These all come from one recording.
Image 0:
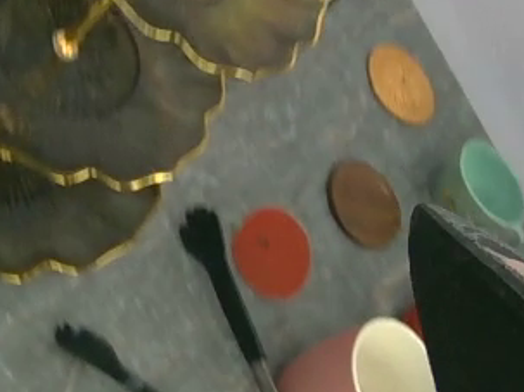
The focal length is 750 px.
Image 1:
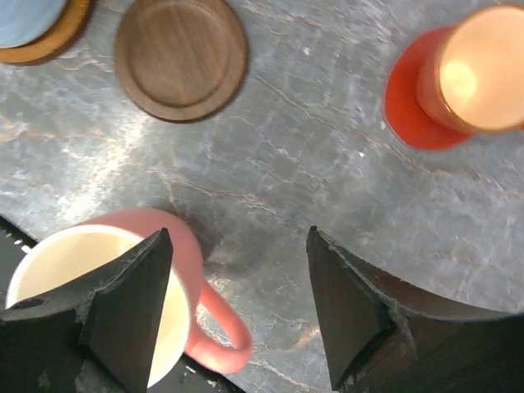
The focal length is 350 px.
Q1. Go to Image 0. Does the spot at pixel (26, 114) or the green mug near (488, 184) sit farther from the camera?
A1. The green mug near (488, 184)

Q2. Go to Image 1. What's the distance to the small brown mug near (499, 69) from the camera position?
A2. 7.6 inches

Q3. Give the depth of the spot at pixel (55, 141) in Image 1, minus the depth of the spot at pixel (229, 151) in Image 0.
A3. -16.3 inches

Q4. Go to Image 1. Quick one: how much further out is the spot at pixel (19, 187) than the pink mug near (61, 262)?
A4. 3.3 inches

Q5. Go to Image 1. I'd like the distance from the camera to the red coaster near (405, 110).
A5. 9.6 inches

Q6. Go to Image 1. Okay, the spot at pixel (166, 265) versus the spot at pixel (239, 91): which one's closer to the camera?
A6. The spot at pixel (166, 265)

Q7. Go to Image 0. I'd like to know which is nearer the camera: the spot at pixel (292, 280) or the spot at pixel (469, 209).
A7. The spot at pixel (292, 280)

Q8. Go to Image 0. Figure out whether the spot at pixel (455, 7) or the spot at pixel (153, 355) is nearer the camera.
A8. The spot at pixel (153, 355)

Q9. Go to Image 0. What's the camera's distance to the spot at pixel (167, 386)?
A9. 21.3 inches

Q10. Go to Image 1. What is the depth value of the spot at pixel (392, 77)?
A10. 9.6 inches

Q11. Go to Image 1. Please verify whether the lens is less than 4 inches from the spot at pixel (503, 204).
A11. No

